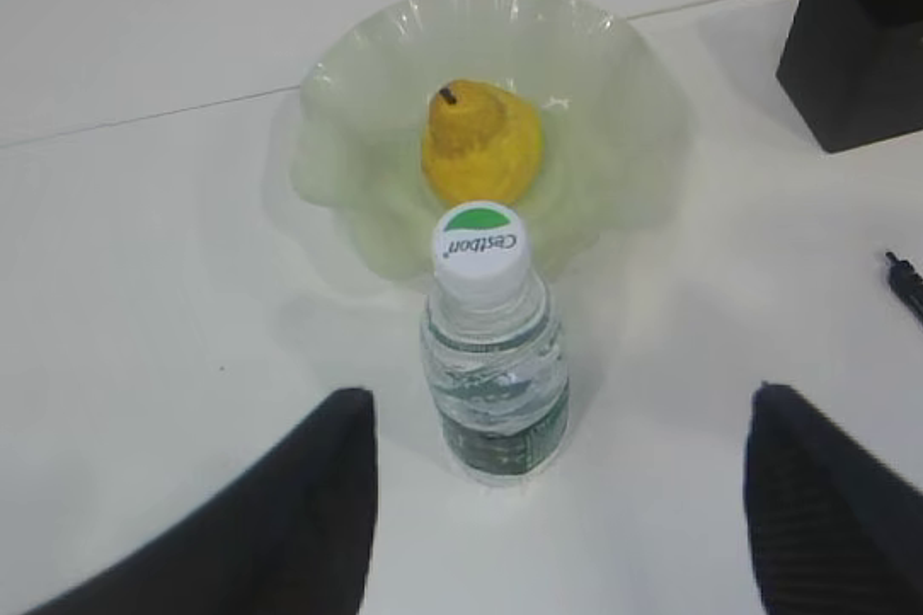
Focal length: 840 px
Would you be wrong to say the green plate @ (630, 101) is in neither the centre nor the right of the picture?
yes

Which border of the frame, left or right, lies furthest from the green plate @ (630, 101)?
left

